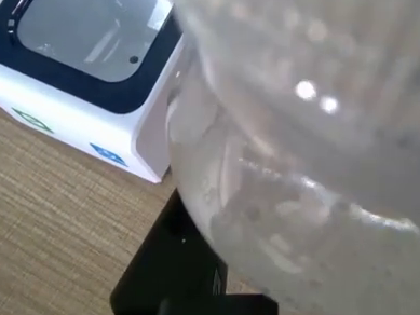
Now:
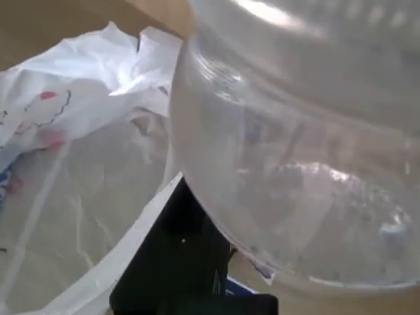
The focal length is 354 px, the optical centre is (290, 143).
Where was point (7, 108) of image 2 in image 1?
out of view
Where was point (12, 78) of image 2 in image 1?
out of view
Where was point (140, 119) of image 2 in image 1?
out of view
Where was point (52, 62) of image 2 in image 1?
out of view
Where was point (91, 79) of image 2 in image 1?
out of view
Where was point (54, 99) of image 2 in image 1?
out of view
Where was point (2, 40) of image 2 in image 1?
out of view
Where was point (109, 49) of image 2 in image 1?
out of view
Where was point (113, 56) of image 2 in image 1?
out of view
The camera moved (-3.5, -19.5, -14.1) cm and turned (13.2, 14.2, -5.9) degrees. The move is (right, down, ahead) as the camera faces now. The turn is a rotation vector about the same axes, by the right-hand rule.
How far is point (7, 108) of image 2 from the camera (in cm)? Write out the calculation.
In image 1: out of view, so can't triangulate
Depth by eye: about 33.3 cm
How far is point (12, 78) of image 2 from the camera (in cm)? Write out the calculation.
In image 1: out of view, so can't triangulate
Depth by eye: about 32.3 cm
